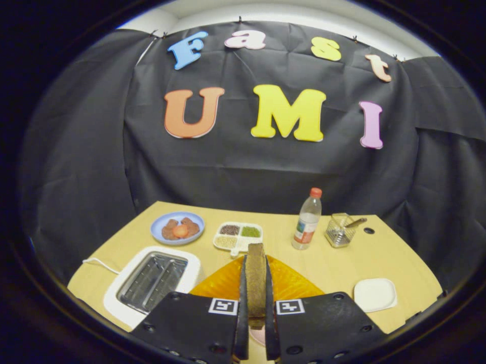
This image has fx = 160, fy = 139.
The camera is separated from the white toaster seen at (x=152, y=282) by 20 cm.
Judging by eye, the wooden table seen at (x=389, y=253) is 36 cm from the camera.
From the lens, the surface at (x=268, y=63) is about 61 cm away.
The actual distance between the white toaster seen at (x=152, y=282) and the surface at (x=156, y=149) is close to 74 cm.
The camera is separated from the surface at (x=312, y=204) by 42 cm.
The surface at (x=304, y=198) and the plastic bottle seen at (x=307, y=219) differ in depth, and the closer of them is the plastic bottle seen at (x=307, y=219).
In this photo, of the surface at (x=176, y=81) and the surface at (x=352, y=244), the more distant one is the surface at (x=176, y=81).
